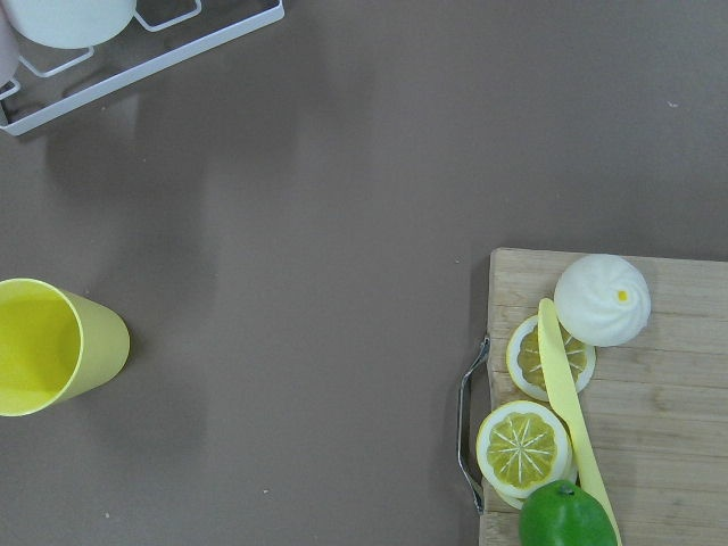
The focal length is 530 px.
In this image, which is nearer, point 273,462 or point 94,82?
point 273,462

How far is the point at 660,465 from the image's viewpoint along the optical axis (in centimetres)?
34.4

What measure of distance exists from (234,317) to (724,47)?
0.42 m

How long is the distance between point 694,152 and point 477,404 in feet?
0.80

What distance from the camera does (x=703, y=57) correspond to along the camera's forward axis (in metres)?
0.40

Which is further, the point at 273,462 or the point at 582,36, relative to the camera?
the point at 582,36

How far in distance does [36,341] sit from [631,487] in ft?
1.32

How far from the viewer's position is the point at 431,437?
0.36 metres

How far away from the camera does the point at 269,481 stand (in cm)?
35.8

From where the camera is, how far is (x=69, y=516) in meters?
0.36

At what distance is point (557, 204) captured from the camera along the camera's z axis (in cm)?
38.4

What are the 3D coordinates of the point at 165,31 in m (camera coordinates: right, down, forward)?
(-0.152, -0.188, 0.404)

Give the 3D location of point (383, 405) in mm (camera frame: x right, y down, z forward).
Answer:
(13, 89, 365)

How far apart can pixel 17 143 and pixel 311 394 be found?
0.29 metres

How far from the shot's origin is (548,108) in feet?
1.29

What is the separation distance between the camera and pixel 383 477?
0.36 meters

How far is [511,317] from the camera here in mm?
357

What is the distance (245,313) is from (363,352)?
88 millimetres

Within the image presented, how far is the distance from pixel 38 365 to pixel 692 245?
0.46m

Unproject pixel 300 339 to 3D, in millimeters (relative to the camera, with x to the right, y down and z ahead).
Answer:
(-45, 45, 372)
